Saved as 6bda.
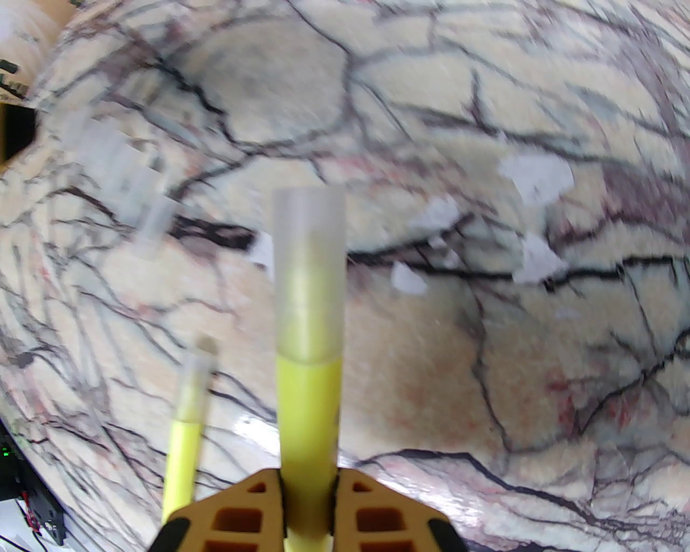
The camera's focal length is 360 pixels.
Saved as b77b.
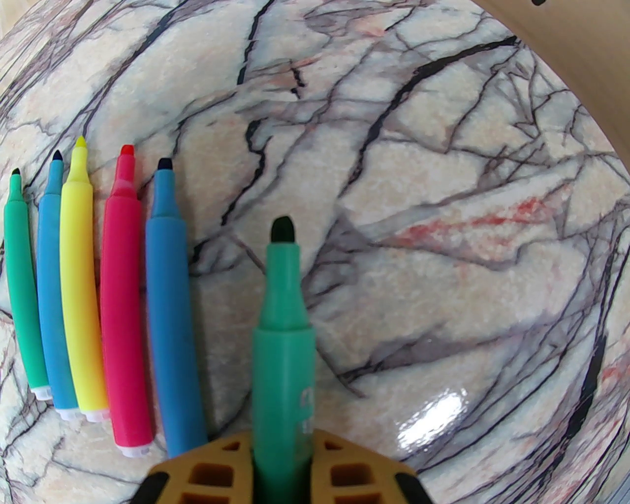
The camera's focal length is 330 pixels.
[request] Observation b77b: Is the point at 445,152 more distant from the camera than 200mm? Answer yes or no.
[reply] no
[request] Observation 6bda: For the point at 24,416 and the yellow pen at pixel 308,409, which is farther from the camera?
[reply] the point at 24,416
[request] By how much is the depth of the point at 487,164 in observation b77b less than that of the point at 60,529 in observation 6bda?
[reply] 103mm
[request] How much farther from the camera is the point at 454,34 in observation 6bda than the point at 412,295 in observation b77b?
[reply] 39mm
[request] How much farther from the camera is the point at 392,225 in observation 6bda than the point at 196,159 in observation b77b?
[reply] 23mm
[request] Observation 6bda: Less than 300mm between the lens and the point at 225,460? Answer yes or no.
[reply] yes
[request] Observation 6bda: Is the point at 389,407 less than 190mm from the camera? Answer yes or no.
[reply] yes
